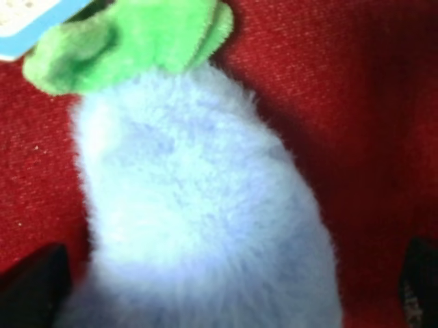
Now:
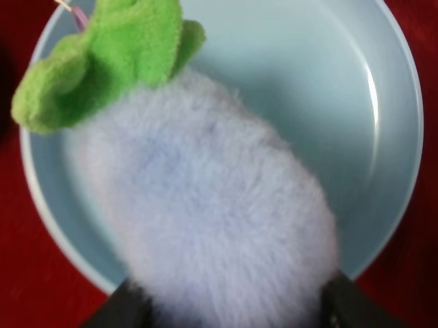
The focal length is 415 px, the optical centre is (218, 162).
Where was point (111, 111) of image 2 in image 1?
moved
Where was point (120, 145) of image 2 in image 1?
moved
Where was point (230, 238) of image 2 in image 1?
moved
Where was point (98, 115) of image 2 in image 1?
moved
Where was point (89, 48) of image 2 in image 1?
moved
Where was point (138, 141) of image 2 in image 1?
moved
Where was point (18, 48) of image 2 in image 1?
out of view
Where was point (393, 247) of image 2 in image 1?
out of view
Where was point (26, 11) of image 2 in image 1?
out of view
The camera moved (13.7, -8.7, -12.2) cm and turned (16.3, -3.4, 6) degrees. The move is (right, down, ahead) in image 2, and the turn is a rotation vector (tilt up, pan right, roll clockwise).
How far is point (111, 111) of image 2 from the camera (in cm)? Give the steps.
In image 1: it moved, so can't triangulate
Estimated depth ≈ 10.4 cm
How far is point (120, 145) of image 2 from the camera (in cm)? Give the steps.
In image 1: it moved, so can't triangulate
Estimated depth ≈ 10.0 cm
